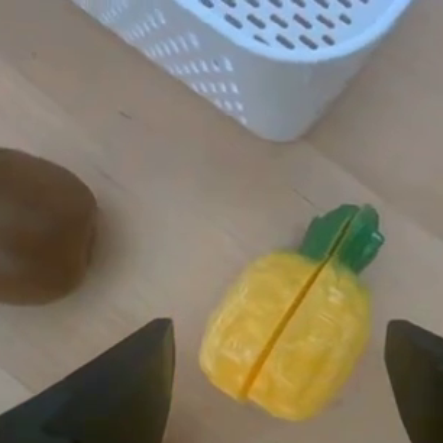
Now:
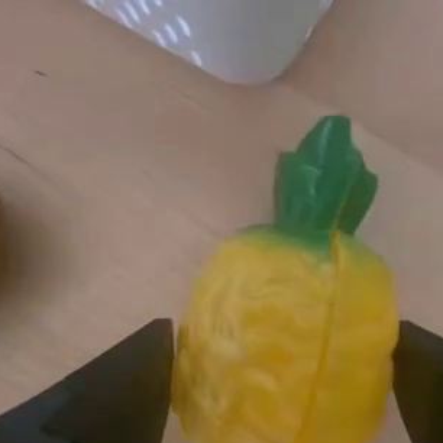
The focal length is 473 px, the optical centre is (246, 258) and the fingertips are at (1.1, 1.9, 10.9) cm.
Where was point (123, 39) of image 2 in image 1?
[190, 99]
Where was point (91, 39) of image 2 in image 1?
[167, 97]
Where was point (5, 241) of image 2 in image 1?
[97, 237]
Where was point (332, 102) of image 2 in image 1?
[341, 161]
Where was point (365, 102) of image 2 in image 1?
[364, 163]
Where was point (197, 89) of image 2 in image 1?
[240, 139]
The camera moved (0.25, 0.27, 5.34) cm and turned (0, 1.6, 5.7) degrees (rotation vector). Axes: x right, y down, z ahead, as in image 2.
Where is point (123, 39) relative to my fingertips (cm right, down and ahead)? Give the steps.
Match in image 1: (190, 99)
Lens distortion: small
Corrected for the turn = (190, 99) rotated by (0, -1.6, -5.7) degrees = (161, 105)
Shift in y = 105 − 39 = 66 px
Pixels from centre = 105 − 258 = -153 px
Depth = (focal length × move down − pixels from centre × move ahead) / shift = (473 × 0.27 − (-153) × 5.34) / 66 = (127.71 − (-817.02)) / 66 = 944.73 / 66 = 14.3 cm
Right of the camera = (x − centre x) × depth / focal length = (123 − 246) × 14.3 / 473 = -3.7 cm
Down from the camera = (y − centre y) × depth / focal length = (39 − 258) × 14.3 / 473 = -6.6 cm
Offset = (right, down, depth) − fingertips = (-3.7, -6.6, 14.3) − (1.1, 1.9, 10.9) = (-4.8, -8.5, 3.4) cm
Between the fingers? no
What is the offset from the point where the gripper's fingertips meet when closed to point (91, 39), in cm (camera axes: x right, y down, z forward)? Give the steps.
Match in image 1: (167, 97)
Lens distortion: small
Corrected for the turn = (167, 97) rotated by (0, -1.6, -5.7) degrees = (138, 105)
Shift in y = 105 − 39 = 66 px
Pixels from centre = 105 − 258 = -153 px
Depth = (focal length × move down − pixels from centre × move ahead) / shift = (473 × 0.27 − (-153) × 5.34) / 66 = (127.71 − (-817.02)) / 66 = 944.73 / 66 = 14.3 cm
Right of the camera = (x − centre x) × depth / focal length = (91 − 246) × 14.3 / 473 = -4.7 cm
Down from the camera = (y − centre y) × depth / focal length = (39 − 258) × 14.3 / 473 = -6.6 cm
Offset = (right, down, depth) − fingertips = (-4.7, -6.6, 14.3) − (1.1, 1.9, 10.9) = (-5.8, -8.5, 3.4) cm
Between the fingers? no
